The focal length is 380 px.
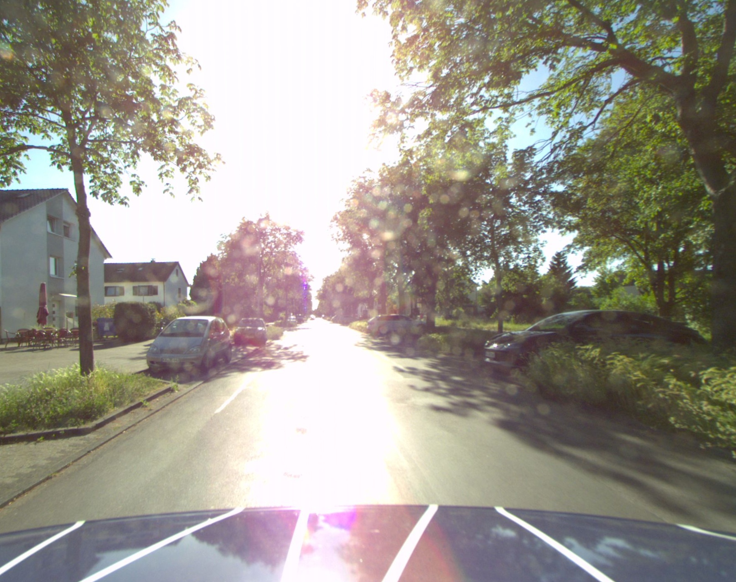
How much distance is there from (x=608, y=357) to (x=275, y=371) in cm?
789

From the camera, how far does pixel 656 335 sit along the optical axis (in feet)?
32.5

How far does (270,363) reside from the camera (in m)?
12.6

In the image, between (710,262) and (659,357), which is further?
(710,262)

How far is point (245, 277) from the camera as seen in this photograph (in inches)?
1055

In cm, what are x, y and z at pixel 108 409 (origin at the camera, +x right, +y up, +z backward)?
(-430, -193, -546)

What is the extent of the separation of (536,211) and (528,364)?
1044 centimetres

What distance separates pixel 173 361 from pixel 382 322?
20628mm

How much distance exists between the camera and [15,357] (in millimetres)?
11835

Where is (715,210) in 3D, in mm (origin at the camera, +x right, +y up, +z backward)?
(5955, 1357, -7899)

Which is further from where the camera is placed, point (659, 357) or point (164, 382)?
point (164, 382)

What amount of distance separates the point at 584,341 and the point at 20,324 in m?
26.0

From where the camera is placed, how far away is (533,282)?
3160 cm

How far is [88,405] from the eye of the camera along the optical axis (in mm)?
5278

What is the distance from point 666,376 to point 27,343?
25.3 meters

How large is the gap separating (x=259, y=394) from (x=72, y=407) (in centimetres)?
340

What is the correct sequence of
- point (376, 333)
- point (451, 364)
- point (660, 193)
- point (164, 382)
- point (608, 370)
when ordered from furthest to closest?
point (376, 333) > point (660, 193) > point (451, 364) > point (164, 382) > point (608, 370)

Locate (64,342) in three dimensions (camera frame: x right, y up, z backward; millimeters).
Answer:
(-13948, -2331, -15024)

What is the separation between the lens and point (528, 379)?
8.52 meters

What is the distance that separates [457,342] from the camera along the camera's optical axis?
49.3 feet

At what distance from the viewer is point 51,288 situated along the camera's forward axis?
21.0 metres

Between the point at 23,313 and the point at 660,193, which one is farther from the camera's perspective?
the point at 23,313

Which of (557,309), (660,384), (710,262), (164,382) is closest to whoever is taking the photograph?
(660,384)
